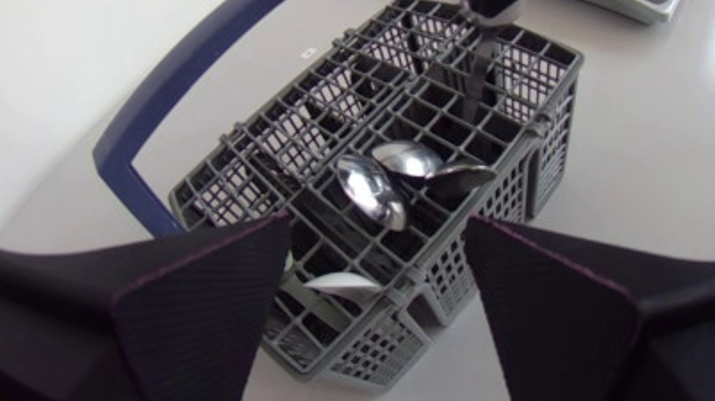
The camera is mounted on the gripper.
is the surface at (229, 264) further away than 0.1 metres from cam No.
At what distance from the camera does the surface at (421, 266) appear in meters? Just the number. 0.160
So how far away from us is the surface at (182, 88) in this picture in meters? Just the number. 0.123
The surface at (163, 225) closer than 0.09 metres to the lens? No.
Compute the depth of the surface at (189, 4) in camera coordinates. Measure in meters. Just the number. 0.590
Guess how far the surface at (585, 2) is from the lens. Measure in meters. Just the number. 0.373
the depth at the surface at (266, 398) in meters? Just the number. 0.268
